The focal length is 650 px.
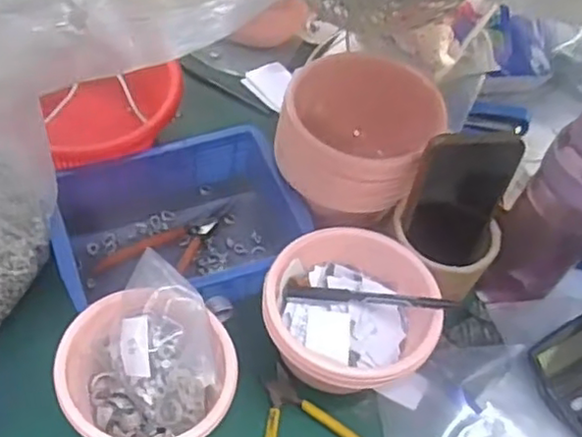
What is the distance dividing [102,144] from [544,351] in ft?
1.564

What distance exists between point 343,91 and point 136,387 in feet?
1.226

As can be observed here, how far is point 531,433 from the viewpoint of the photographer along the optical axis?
63.2 centimetres

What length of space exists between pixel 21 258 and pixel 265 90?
40.7cm

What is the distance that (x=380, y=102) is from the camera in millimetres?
738

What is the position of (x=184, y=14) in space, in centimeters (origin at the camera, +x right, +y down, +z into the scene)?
(-3.7, -6.7, 22.5)

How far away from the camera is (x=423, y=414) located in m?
0.631

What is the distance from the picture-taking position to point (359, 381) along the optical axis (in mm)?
577

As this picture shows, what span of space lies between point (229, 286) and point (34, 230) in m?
0.197

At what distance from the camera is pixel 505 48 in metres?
0.853

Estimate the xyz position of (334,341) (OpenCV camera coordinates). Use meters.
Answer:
(0.036, 0.111, 0.592)

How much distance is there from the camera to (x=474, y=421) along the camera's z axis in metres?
0.624

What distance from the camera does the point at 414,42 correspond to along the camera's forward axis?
2.697 ft

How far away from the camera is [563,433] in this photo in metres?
0.629

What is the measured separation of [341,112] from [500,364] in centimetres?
30.0

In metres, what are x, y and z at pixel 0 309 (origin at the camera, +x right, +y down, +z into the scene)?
(-0.281, 0.086, 0.589)

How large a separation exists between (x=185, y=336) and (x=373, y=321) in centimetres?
18.4

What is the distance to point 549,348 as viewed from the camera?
0.643 m
